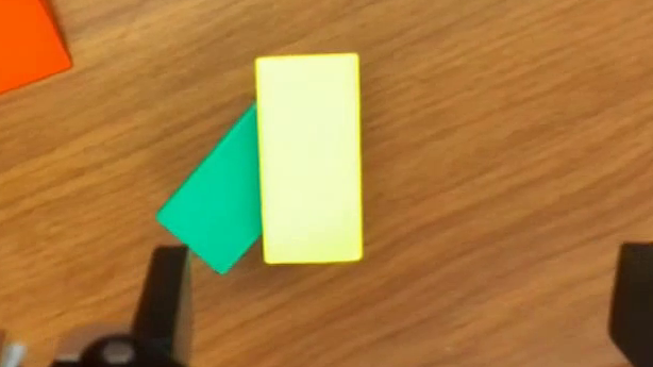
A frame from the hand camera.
(1) I'd like to know the distance between the spot at pixel [478, 210] and the green block near [220, 199]. I need it in centimetres. Digits only.
Solution: 9.1
(2) What's the z-distance of the spot at pixel [552, 189] from the camera, in centimetres? Digits only.
Solution: 27.2
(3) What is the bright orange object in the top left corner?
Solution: It looks like part of an orange block.
(4) What's the z-distance of the spot at pixel [320, 200] from the camera, in centimetres? Digits only.
Solution: 22.8
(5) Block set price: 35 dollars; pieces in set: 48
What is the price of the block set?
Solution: 35 dollars
(6) Range to the green block near [220, 199], in centimetres? Digits only.
Solution: 24.1
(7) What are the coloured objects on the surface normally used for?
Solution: Stacking and building
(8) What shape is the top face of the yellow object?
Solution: It is a rectangle.
